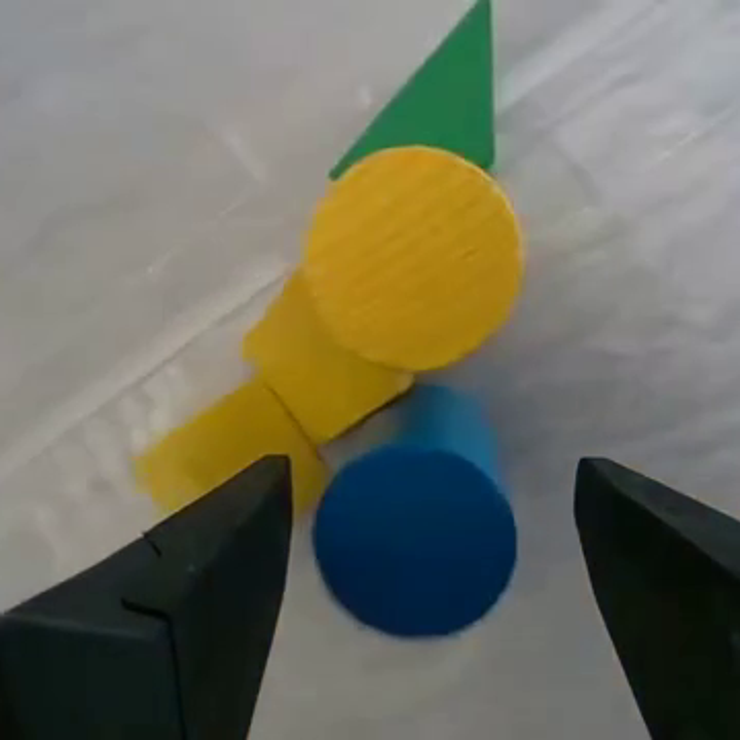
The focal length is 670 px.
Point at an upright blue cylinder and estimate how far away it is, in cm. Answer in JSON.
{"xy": [416, 539], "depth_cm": 9.3}
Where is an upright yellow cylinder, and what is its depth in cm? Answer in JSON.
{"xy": [414, 260], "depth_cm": 9.7}
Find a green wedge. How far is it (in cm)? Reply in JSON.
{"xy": [434, 103], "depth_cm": 12.7}
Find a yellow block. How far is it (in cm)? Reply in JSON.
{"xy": [247, 412], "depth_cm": 14.6}
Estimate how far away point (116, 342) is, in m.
0.164
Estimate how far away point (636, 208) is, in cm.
14.5
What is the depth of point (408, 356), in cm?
9.9
